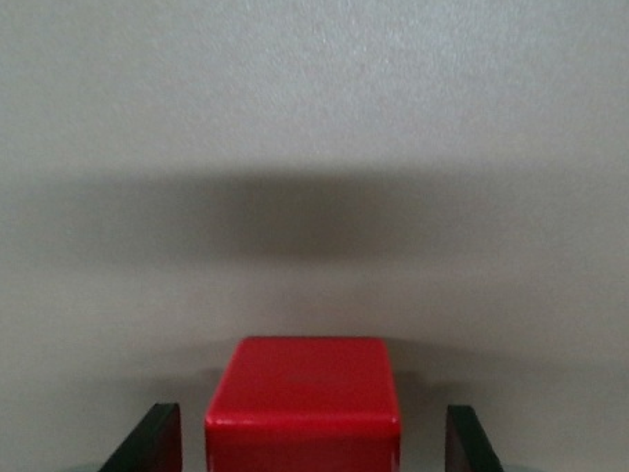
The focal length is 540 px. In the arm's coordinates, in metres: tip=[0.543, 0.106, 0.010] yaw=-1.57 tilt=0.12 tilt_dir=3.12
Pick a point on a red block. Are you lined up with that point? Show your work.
Red block: pixel (300, 438)
Spot straight below the gripper: (313, 424)
Error right in the picture ≈ -0.001 m
Error up in the picture ≈ 0.013 m (measured in the arm's xy plane; from this camera angle, the point appears below the landing spot)
Picture right, in the arm's axes = (cos(yaw), sin(yaw)) = (cos(-1.57), sin(-1.57)) = (0.001, -1.000)
Picture up, in the arm's axes = (-sin(yaw), cos(yaw)) = (1.000, 0.001)
Move = error right * picture right + error up * picture up = -0.001 * (0.001, -1.000) + 0.013 * (1.000, 0.001) = (0.013, 0.001) m
Target = tip + move = (0.543, 0.106) + (0.013, 0.001) = (0.556, 0.107) m
Distance to move = sqrt(0.013^2 + 0.001^2) = 0.013 m
Lined up (within 0.02 m)? 0.013 < 0.02, so yes
